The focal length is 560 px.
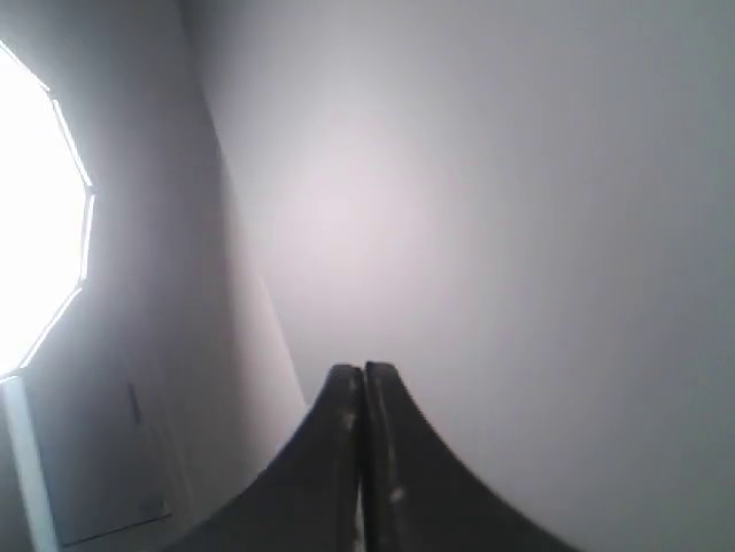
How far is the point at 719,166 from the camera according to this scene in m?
0.556

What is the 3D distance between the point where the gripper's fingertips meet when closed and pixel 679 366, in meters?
0.564

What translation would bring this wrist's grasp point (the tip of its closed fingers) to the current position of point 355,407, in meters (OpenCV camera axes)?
(-0.001, -0.006, -0.025)

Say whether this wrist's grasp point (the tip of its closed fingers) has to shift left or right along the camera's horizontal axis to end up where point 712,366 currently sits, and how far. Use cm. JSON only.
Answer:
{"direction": "right", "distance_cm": 34.0}

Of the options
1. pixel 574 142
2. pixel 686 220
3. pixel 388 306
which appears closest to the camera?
pixel 686 220

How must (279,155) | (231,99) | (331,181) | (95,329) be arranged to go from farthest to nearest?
(95,329) > (231,99) > (279,155) > (331,181)

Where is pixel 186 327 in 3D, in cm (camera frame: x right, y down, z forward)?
(-39.7, 16.5, 125.8)

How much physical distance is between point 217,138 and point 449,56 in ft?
1.885

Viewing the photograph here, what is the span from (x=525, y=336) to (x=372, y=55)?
0.481 meters

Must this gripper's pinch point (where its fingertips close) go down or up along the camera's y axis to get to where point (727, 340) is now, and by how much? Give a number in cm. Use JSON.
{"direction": "down", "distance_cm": 5.3}

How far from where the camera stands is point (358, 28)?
895mm

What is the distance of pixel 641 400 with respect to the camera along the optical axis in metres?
0.607

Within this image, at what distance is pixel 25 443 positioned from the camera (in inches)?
56.49

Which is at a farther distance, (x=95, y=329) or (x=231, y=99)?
(x=95, y=329)

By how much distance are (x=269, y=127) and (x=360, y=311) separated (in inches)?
15.90

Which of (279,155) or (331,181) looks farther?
(279,155)

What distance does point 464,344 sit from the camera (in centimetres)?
77.1

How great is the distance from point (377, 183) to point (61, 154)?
1.717 feet

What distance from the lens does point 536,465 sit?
69.6 cm

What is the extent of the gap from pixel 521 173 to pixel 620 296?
18.8 centimetres

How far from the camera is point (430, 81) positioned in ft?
2.644

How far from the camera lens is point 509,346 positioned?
28.35 inches

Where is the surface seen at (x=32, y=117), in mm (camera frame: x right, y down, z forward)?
(-529, -214, 908)

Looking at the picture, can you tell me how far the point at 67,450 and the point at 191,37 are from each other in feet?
3.661

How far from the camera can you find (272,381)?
3.581 feet

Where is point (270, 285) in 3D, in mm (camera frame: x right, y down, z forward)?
(-184, 63, 1086)

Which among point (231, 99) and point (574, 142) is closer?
point (574, 142)
